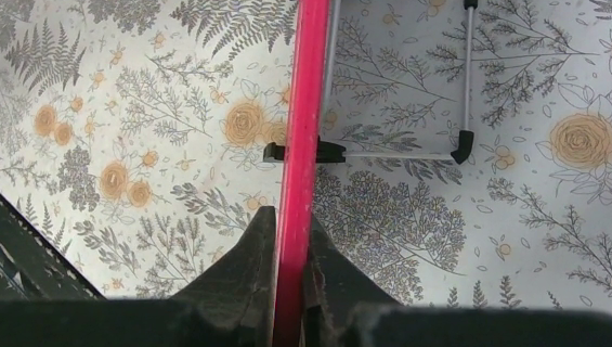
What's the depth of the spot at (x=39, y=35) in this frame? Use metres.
0.591 meters

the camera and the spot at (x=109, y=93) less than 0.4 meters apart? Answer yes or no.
No

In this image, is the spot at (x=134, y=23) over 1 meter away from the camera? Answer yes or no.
No

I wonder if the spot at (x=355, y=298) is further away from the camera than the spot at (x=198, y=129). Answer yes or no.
No

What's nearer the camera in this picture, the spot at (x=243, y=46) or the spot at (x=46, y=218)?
The spot at (x=243, y=46)

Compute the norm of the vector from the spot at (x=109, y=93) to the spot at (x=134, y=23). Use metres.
0.085 meters

